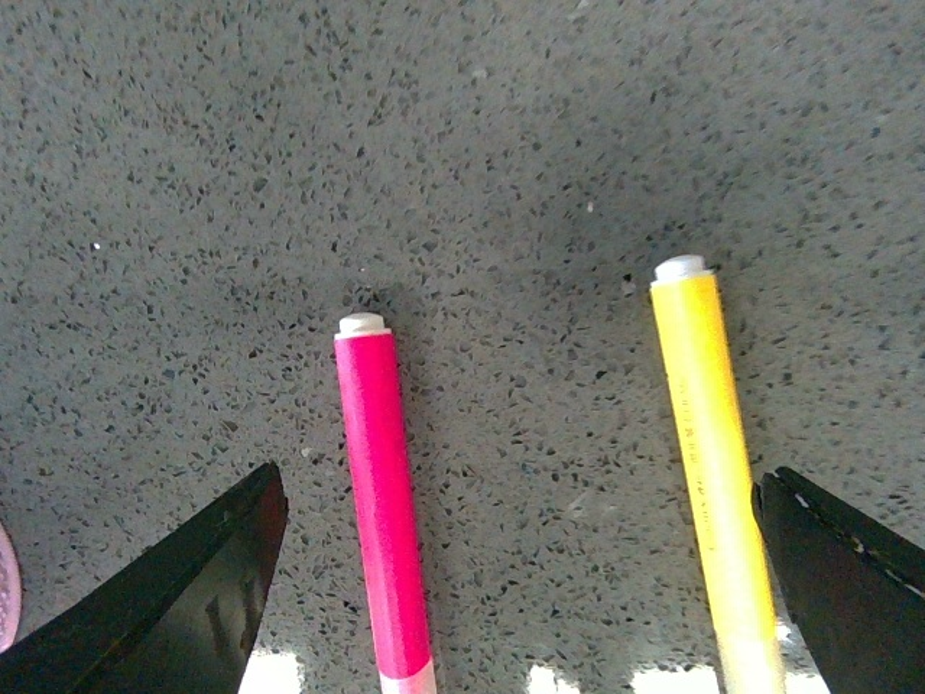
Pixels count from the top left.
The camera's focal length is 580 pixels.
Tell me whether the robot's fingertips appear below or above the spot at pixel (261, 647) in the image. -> Above
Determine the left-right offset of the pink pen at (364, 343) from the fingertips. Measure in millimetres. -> Left: 33 mm
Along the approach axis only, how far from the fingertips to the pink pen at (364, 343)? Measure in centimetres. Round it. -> 5 cm
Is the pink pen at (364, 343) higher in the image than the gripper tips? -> Yes
